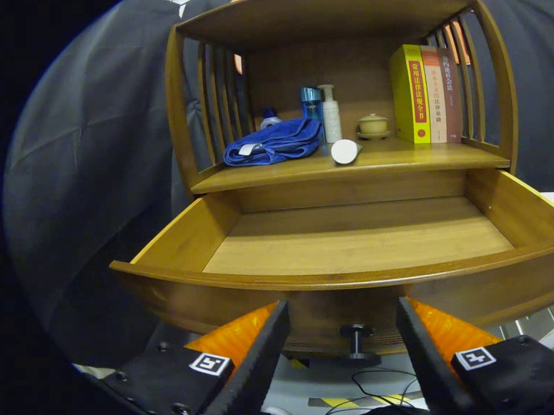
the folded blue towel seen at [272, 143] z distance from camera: 16.9 inches
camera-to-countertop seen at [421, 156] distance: 12.0 inches
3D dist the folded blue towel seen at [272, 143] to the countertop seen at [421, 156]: 10.5 inches
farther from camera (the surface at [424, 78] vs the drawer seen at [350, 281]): the surface at [424, 78]
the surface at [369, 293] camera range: 5.1 inches
